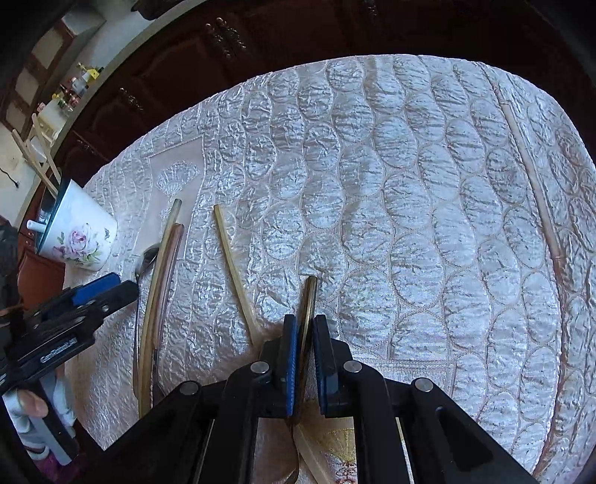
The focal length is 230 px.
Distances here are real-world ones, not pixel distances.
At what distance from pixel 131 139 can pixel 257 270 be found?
1030 millimetres

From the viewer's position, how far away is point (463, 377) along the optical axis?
8.8 cm

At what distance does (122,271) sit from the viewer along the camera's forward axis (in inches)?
8.52

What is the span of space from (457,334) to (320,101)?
192 mm

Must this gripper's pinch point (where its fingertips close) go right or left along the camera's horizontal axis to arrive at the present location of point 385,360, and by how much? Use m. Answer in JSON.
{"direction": "right", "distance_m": 0.044}

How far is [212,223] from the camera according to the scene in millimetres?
184

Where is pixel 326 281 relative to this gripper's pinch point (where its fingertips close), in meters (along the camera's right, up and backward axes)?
(0.014, 0.027, -0.006)

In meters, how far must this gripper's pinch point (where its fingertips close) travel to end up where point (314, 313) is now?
0.011

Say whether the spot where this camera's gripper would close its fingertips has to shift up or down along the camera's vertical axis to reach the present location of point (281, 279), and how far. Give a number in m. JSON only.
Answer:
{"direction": "up", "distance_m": 0.028}

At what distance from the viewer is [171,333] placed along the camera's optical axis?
0.525 feet

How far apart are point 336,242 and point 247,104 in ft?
0.515

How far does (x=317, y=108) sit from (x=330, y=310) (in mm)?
156

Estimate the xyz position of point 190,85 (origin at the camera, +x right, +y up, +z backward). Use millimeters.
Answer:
(-370, 605, -526)

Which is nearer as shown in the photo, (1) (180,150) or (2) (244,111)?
(2) (244,111)

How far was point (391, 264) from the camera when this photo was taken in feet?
0.414

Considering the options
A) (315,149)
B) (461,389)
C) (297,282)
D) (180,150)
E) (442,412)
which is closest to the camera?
(442,412)

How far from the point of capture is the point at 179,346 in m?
0.153

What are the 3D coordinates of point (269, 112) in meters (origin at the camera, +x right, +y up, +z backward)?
(-0.027, 0.135, -0.169)

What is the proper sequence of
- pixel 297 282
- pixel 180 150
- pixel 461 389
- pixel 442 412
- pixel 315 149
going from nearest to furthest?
pixel 442 412 → pixel 461 389 → pixel 297 282 → pixel 315 149 → pixel 180 150

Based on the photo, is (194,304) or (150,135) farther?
(150,135)

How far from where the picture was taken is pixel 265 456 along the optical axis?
105mm

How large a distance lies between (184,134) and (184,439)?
0.268 metres

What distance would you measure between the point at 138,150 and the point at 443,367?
0.387m

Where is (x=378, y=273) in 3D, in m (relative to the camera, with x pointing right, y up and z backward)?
(0.045, -0.005, -0.127)

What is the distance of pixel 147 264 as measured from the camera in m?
0.200

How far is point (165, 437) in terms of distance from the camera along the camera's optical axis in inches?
1.66

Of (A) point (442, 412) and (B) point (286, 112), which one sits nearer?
(A) point (442, 412)
